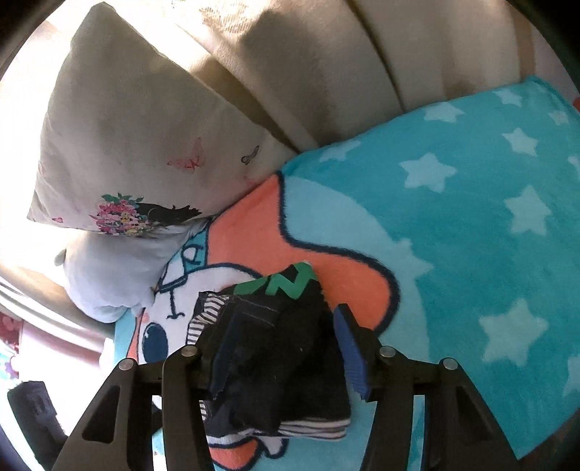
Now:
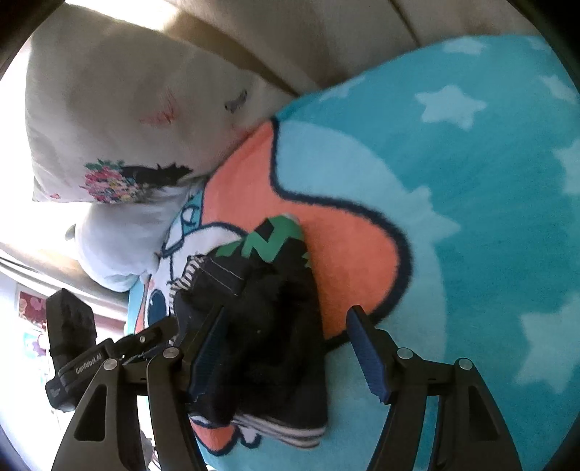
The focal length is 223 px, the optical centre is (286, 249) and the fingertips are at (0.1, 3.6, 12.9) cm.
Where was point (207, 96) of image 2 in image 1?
[229, 149]
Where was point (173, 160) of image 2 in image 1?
[188, 203]
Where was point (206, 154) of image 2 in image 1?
[217, 200]
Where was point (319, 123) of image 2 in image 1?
[321, 182]
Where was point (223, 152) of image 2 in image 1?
[230, 199]
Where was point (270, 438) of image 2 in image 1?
[303, 438]
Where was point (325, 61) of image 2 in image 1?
[323, 120]
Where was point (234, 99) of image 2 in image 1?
[250, 153]
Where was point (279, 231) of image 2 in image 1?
[303, 275]
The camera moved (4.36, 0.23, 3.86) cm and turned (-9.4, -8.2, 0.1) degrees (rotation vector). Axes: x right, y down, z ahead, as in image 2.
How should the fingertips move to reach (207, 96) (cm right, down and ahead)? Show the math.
In image 1: (229, 149)
Lens distortion: too large to triangulate
Depth ≈ 16.7 cm
Right of the camera ≈ -7.5 cm
Down from the camera ≈ -14.6 cm
Offset = (right, down, depth) - fingertips = (-7.5, -14.6, 16.7) - (0.1, 3.6, 12.9) = (-7.6, -18.2, 3.8) cm
Would the fingertips close on that exact spot? no
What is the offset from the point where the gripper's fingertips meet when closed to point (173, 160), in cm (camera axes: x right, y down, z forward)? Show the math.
In image 1: (188, 203)
Lens distortion: too large to triangulate
Depth ≈ 21.5 cm
Right of the camera ≈ -12.9 cm
Down from the camera ≈ -10.1 cm
Offset = (right, down, depth) - fingertips = (-12.9, -10.1, 21.5) - (0.1, 3.6, 12.9) = (-13.0, -13.7, 8.6) cm
Would the fingertips close on that exact spot? no
